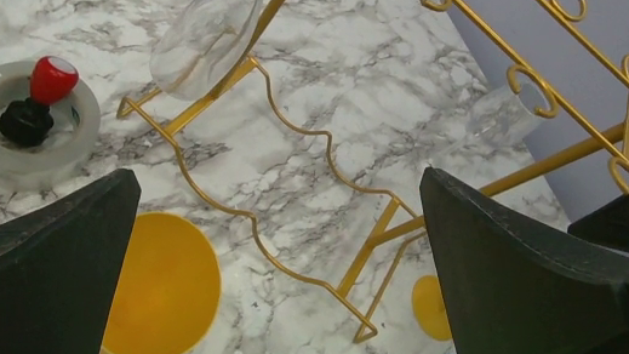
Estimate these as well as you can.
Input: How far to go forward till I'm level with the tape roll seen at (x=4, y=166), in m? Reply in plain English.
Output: The remaining forward travel before the fingers are even with the tape roll seen at (x=4, y=166) is 0.133 meters.
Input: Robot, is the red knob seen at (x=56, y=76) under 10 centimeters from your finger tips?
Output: no
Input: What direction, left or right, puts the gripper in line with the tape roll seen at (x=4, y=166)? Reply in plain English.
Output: The tape roll seen at (x=4, y=166) lies to the gripper's left.
